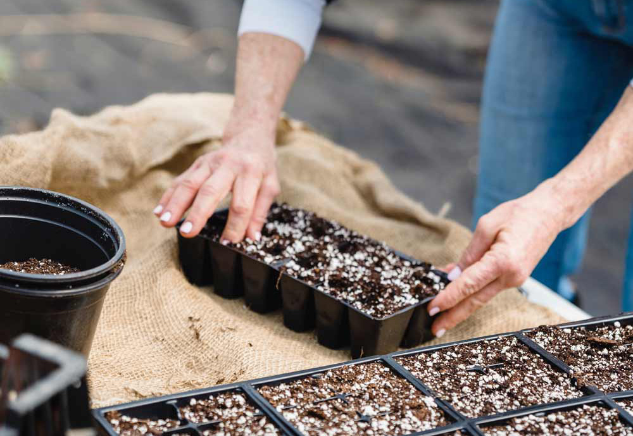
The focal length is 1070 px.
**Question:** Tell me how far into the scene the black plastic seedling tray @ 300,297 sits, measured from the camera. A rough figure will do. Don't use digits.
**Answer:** ninety-seven centimetres

